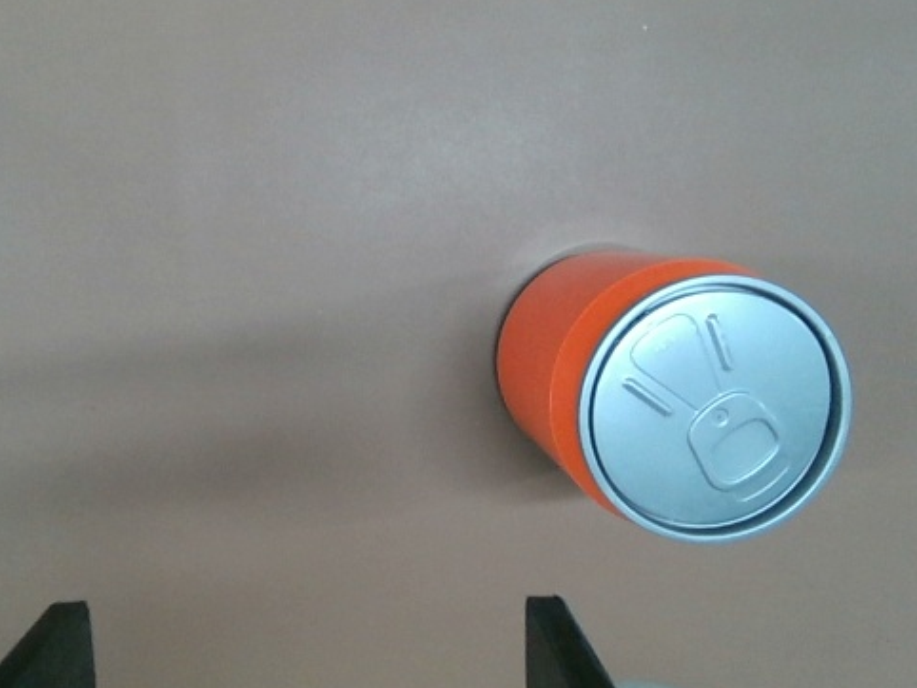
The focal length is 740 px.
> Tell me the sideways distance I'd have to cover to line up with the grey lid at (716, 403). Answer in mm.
Around 226 mm to the right.
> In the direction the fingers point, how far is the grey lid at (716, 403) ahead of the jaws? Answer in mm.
Around 270 mm to go.
